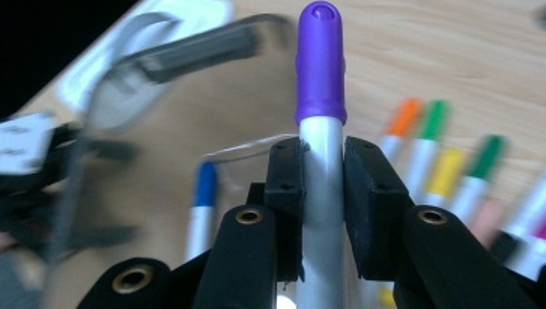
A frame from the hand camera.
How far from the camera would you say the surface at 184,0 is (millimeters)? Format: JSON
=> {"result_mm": 494}
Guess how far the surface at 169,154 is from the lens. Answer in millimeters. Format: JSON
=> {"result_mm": 367}
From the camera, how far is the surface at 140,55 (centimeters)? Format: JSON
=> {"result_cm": 25.4}
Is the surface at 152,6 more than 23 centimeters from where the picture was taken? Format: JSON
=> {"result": true}
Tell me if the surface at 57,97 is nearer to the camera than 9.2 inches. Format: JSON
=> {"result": false}
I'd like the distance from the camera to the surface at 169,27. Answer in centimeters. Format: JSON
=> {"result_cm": 46.7}
